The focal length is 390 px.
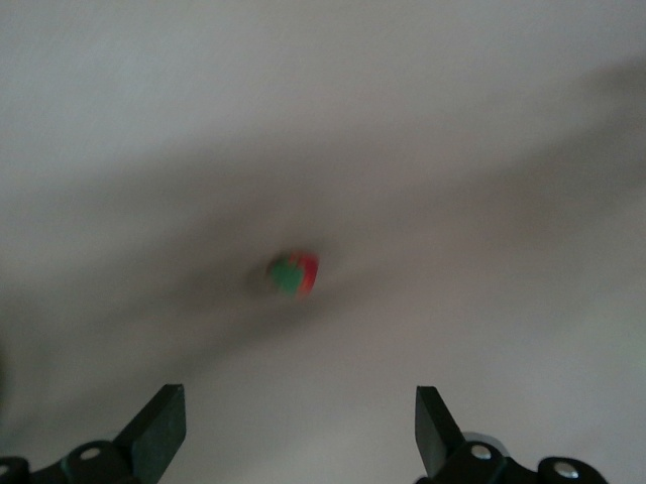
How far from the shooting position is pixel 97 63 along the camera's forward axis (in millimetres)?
219

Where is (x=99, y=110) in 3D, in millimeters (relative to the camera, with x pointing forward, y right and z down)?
(226, -132, -79)

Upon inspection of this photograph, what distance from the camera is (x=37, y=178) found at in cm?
22.4

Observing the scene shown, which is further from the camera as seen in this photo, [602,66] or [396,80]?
[602,66]

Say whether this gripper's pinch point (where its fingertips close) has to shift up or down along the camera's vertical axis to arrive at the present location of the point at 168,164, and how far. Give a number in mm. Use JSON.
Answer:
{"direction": "up", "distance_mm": 114}

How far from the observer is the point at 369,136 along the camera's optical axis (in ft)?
0.953

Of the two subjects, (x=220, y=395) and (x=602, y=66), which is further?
(x=602, y=66)

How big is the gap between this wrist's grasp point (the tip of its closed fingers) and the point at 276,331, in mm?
147

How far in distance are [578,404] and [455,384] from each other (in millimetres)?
221

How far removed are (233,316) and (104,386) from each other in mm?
100

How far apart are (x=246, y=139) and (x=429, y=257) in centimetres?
18.4

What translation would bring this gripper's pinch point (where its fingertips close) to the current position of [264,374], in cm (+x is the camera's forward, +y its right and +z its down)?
(15.1, -3.9, 4.1)

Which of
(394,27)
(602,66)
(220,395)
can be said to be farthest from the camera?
(602,66)

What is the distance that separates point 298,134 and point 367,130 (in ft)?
0.176

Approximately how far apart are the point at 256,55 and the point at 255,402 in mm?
260

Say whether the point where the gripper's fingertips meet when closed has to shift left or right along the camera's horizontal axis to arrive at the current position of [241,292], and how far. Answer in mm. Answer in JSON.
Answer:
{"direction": "left", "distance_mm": 52}

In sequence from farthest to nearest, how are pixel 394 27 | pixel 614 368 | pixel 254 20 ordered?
pixel 614 368, pixel 394 27, pixel 254 20

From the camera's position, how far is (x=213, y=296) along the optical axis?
0.282 metres

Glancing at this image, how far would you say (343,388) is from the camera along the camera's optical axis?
0.349 m

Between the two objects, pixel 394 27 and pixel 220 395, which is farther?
pixel 220 395

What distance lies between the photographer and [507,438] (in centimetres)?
45.9

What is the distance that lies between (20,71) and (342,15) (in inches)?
7.54

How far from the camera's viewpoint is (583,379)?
483 mm

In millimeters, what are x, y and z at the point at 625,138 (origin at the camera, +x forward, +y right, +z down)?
(389, 300, -108)

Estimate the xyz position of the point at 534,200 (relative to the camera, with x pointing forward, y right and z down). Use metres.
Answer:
(0.368, 0.197, -0.044)

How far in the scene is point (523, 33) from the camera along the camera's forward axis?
1.024ft

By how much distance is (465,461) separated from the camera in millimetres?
101
